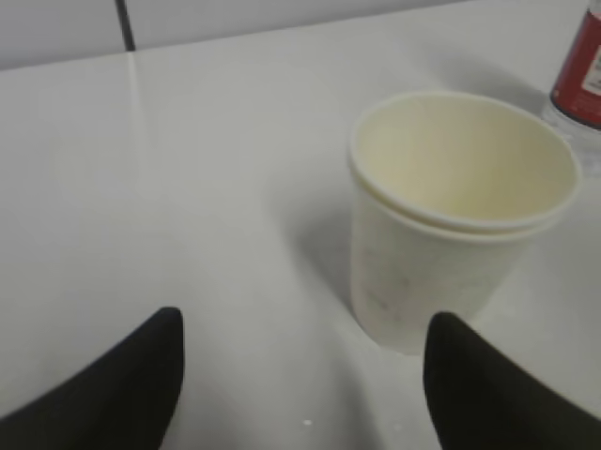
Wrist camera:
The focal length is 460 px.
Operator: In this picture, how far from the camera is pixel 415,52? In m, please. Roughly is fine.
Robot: 0.40 m.
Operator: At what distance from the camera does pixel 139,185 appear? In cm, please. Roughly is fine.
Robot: 26 cm.
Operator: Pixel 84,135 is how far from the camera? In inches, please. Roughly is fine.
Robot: 12 in.
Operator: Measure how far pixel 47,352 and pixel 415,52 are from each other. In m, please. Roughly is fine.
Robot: 0.35 m.
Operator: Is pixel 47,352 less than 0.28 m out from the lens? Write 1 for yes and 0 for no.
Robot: 1
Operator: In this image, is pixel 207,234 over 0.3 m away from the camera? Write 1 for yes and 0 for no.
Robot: 0
